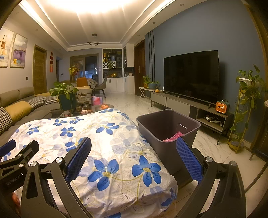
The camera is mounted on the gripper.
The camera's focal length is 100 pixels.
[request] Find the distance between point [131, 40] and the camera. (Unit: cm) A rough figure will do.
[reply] roughly 373 centimeters
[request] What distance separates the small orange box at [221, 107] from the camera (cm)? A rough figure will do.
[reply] roughly 96 centimeters
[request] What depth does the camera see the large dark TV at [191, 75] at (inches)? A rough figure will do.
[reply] roughly 63 inches
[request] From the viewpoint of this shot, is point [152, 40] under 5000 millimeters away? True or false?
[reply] true
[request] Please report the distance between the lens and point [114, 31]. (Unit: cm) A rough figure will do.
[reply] roughly 312 centimeters
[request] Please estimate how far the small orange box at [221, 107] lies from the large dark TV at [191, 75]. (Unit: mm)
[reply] roughly 865 millimeters
